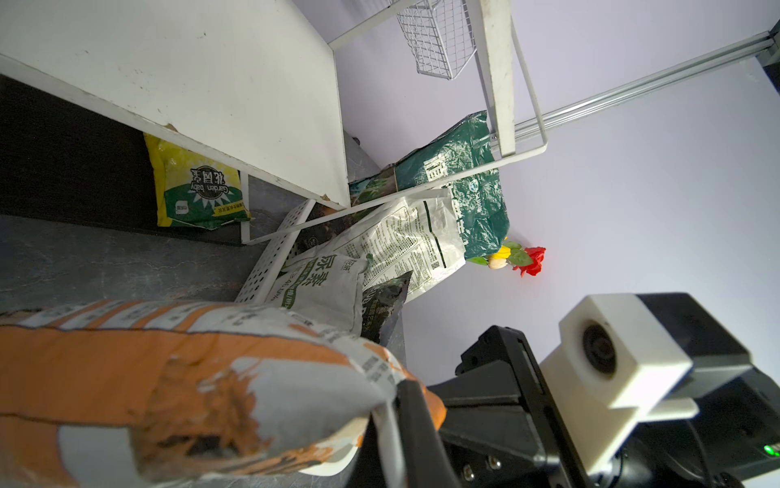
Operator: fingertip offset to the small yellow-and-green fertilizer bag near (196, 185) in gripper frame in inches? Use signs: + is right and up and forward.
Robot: -8.4, 0.2, 8.9
